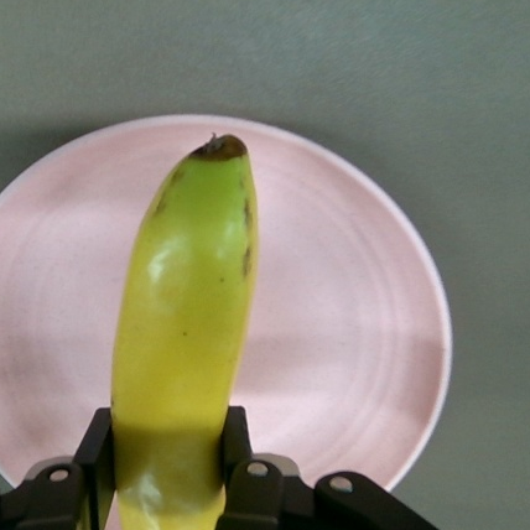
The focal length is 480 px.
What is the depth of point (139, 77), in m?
0.174
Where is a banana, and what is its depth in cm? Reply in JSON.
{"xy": [191, 275], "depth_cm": 12.1}
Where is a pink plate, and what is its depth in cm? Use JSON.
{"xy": [342, 380], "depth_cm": 20.0}
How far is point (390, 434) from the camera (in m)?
0.194
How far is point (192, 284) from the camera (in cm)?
12.2
